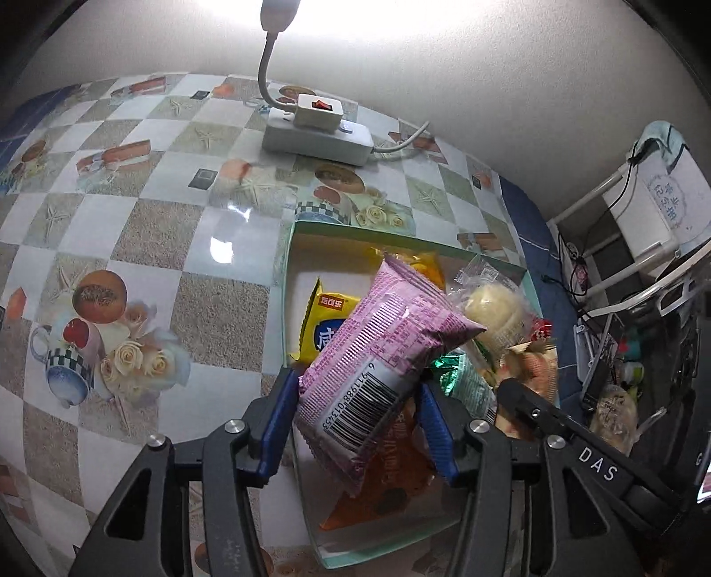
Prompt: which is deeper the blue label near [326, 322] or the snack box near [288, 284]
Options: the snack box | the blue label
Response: the snack box

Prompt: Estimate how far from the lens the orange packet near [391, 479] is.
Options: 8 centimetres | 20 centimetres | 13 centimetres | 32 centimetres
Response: 13 centimetres

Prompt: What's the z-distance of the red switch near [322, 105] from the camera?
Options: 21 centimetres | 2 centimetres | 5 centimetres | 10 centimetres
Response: 21 centimetres

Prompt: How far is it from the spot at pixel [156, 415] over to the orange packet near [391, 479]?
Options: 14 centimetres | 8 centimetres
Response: 14 centimetres

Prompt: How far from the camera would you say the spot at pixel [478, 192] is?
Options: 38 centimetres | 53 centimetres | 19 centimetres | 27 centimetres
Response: 38 centimetres

